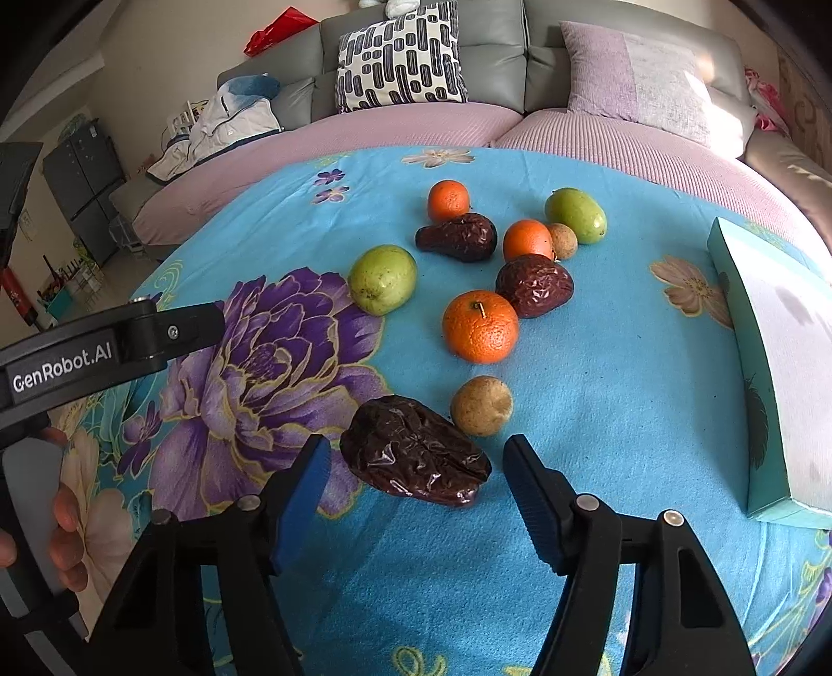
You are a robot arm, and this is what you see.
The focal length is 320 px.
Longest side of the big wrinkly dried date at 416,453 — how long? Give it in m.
0.053
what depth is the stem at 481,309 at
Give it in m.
0.138
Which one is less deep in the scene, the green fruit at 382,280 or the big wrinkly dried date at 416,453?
big wrinkly dried date
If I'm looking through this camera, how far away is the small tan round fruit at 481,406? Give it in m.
0.118
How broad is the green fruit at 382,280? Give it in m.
0.042
